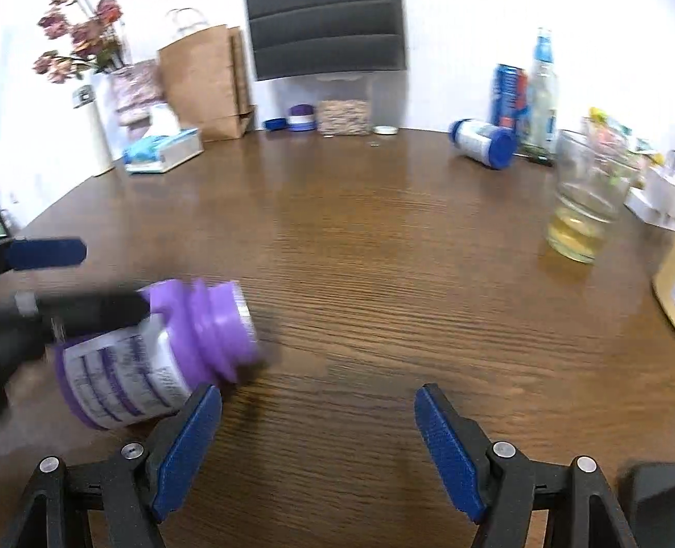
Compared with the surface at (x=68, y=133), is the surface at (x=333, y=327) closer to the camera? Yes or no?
yes

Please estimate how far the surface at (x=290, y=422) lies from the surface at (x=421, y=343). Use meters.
0.086 meters

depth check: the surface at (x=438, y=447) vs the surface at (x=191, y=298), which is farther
the surface at (x=191, y=298)

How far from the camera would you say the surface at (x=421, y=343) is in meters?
0.175 meters

